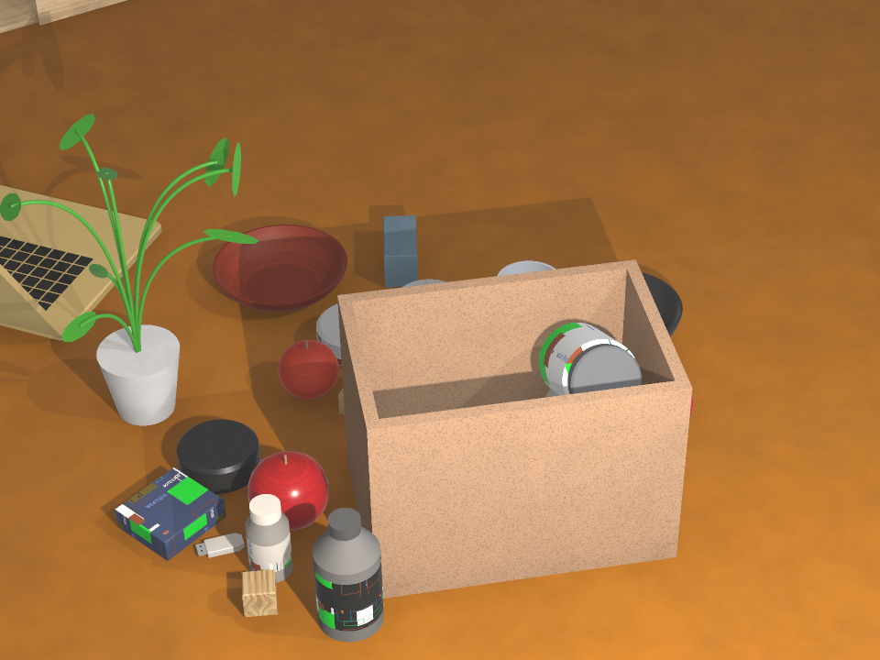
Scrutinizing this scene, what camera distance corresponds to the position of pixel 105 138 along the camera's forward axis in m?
2.406

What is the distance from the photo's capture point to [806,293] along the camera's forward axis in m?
2.124

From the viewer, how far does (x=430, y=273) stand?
85.22 inches

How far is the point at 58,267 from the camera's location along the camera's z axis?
2163 mm

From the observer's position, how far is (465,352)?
1.831 m

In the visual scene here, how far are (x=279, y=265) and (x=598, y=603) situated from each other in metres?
0.645

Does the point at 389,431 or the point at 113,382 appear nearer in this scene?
the point at 389,431

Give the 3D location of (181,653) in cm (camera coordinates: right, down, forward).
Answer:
(-24.2, 30.4, 170.8)

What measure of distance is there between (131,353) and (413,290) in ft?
1.128

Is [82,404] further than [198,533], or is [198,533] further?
[82,404]

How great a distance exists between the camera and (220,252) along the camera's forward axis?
2141 millimetres

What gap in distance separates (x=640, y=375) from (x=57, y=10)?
1296mm

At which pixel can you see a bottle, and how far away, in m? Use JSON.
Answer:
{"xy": [347, 578], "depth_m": 1.663}

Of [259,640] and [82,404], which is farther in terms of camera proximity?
[82,404]

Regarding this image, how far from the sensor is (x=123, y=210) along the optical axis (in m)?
2.276

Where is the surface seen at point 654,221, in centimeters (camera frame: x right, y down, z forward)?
(26.5, -13.4, 224.1)

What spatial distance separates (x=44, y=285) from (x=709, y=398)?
2.570ft

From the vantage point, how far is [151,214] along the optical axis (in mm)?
1833
